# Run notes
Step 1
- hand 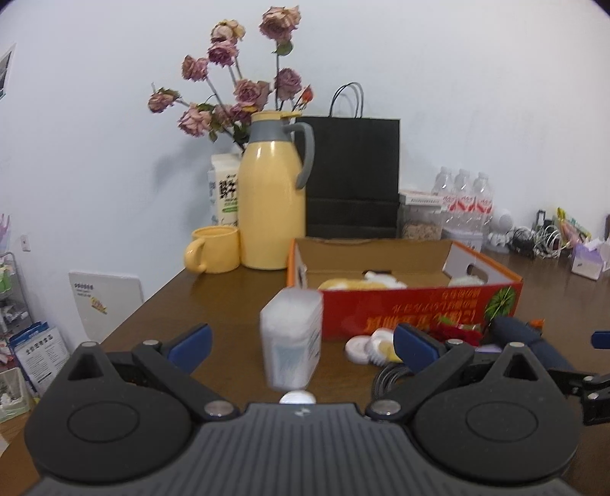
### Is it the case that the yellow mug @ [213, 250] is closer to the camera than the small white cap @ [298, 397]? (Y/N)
N

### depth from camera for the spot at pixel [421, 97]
663 millimetres

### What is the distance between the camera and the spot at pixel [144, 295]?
909 millimetres

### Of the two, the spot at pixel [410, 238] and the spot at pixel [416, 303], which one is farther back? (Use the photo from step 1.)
The spot at pixel [410, 238]

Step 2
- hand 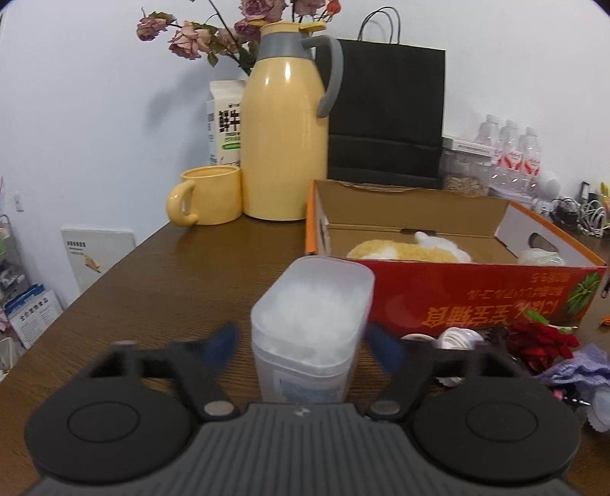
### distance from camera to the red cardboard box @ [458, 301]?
185 millimetres

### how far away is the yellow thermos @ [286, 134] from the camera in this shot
371 millimetres

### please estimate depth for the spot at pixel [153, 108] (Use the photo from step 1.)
549 millimetres

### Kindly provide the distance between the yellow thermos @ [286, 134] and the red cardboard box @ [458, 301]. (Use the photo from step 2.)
307 millimetres

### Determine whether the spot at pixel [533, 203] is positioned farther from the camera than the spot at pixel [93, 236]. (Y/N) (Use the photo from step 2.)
N

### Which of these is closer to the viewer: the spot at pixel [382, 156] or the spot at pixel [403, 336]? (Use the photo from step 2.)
The spot at pixel [403, 336]

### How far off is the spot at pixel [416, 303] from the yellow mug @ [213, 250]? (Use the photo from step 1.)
378 millimetres

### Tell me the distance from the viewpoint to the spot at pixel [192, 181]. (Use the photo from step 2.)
379 millimetres

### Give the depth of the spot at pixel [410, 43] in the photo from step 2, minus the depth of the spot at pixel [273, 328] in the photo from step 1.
252 millimetres

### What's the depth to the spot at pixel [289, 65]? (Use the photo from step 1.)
665 millimetres

